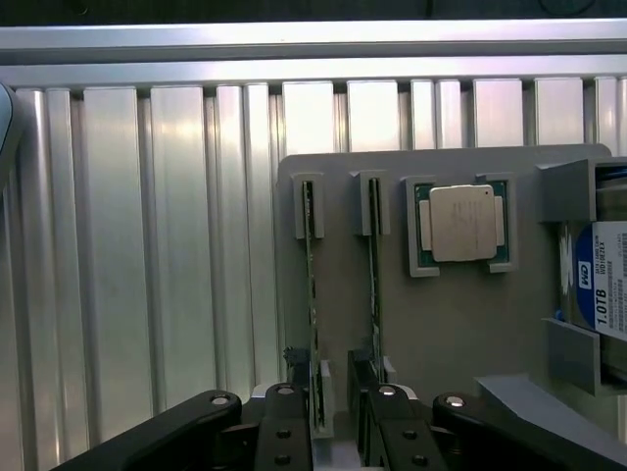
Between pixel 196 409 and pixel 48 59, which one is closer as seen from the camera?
pixel 196 409

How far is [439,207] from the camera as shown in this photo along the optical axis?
0.220 m

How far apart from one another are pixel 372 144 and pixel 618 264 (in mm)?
143

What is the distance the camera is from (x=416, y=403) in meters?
0.105

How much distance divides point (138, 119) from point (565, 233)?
26.5cm

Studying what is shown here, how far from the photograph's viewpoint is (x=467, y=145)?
9.64 inches

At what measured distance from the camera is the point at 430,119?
9.45 inches

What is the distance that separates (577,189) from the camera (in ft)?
0.677

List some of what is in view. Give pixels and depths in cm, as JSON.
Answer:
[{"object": "CPU", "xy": [462, 224], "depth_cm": 22.0}, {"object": "gray holder", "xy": [441, 335], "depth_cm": 23.5}, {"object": "slatted metal desk", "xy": [177, 246], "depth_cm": 23.5}, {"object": "blue-labelled hard drive", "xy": [600, 280], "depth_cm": 20.1}, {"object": "ram", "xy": [312, 285], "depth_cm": 21.5}]

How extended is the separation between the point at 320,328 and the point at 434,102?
0.156m

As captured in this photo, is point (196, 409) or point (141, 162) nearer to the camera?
point (196, 409)

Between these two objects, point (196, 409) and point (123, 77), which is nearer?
point (196, 409)

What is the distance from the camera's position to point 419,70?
9.40 inches

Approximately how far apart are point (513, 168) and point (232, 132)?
17.4cm

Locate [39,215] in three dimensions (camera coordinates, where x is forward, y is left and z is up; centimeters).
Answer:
(23.0, 16.5, 1.5)

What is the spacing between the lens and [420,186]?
223 mm

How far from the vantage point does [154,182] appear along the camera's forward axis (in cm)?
23.5

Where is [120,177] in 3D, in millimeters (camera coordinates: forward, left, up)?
(232, 116, 38)
